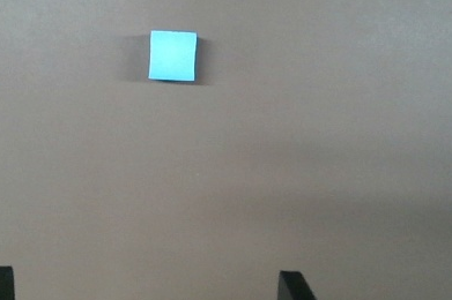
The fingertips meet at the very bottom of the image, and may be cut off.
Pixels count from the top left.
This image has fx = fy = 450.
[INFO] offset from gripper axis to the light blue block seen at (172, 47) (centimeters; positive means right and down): (1, -13)
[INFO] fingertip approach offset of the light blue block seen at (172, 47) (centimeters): 42
